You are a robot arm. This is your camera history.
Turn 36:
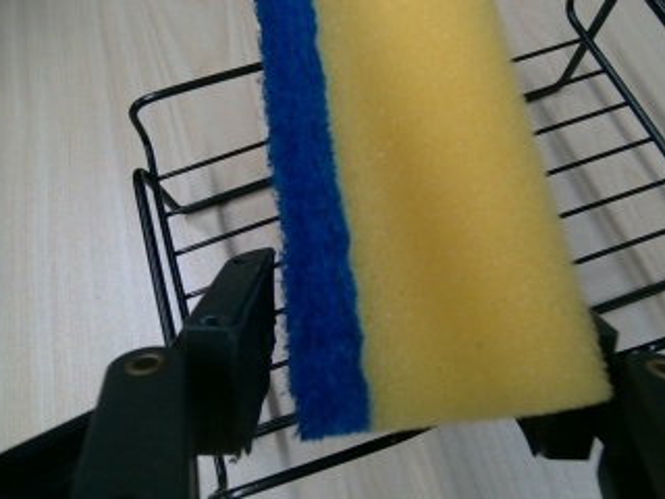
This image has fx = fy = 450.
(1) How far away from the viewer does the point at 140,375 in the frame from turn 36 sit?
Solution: 6.5 centimeters
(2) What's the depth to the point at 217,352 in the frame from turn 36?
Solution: 7.1 centimeters
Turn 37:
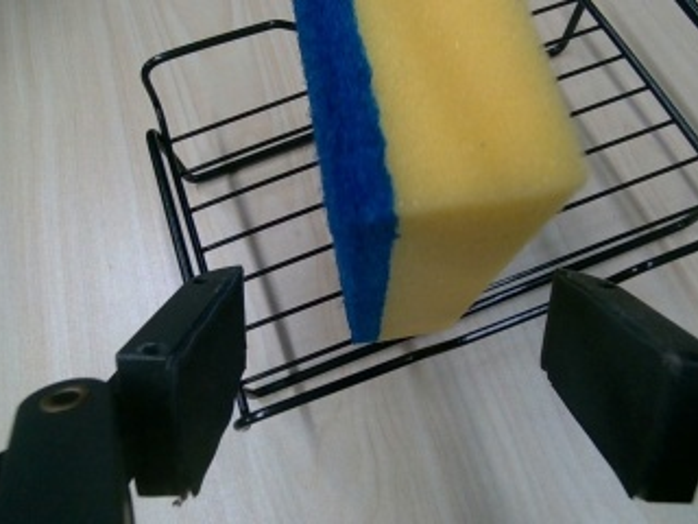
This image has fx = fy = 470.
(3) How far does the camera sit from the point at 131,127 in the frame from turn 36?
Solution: 23.8 centimeters
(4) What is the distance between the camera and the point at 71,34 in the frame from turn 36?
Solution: 26.5 centimeters
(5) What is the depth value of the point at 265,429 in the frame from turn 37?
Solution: 18.9 centimeters
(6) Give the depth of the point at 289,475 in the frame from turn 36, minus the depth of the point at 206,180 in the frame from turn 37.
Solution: -10.4 centimeters
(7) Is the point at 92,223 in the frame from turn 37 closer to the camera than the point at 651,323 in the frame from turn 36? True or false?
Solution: false
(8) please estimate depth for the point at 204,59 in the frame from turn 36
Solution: 24.9 centimeters
